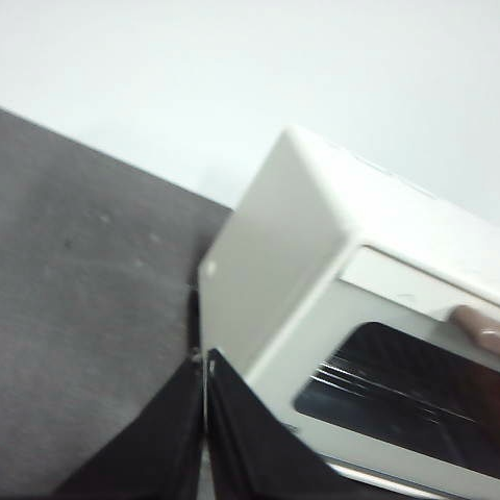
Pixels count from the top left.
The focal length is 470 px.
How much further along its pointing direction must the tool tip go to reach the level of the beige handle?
11.4 cm
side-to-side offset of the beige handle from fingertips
15.1 cm to the right
